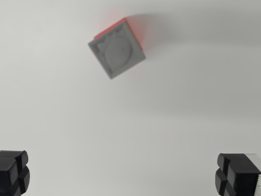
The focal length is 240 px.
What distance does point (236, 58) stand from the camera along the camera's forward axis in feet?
1.349

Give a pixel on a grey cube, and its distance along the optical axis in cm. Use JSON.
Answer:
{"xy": [116, 49], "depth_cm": 30.0}

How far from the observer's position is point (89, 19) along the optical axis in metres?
0.387

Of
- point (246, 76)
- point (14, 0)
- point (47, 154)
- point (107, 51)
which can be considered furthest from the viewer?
point (47, 154)

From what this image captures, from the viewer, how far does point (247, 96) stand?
43.3 centimetres

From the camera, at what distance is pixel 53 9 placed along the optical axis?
1.251 ft

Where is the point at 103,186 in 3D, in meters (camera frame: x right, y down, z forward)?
(-0.055, 0.180, 0.489)

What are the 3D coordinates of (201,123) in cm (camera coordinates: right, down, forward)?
(13.2, 4.8, 44.9)

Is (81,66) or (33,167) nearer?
(81,66)

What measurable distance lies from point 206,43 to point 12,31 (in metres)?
0.322

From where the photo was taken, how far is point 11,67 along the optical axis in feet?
1.344

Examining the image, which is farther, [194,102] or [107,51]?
[194,102]

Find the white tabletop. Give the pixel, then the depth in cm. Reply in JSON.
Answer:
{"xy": [185, 114], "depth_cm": 44.3}

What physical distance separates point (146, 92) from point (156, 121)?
0.059 metres

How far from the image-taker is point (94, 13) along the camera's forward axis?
0.384 meters

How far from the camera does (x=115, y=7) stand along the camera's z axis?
38.2 cm

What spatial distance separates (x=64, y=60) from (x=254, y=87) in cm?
33.8

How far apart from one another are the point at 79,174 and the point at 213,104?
29.3 cm

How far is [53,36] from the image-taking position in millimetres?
394
